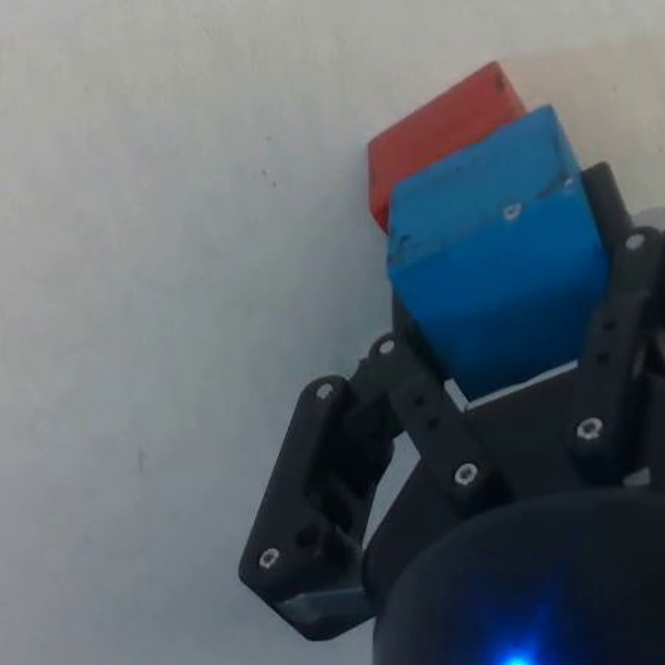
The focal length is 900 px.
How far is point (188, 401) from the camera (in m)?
0.37
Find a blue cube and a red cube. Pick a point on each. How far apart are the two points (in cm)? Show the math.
Blue cube: pixel (500, 254), depth: about 19.9 cm
Red cube: pixel (440, 133), depth: about 27.1 cm
Gap in the image plane: about 4.7 cm
Depth gap = 27.1 - 19.9 = 7.2 cm
Total distance = sqrt(gap in the image plane^2 + depth gap^2) = sqrt(4.7^2 + 7.2^2) = 8.6 cm
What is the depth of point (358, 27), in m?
0.28
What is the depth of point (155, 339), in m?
0.35
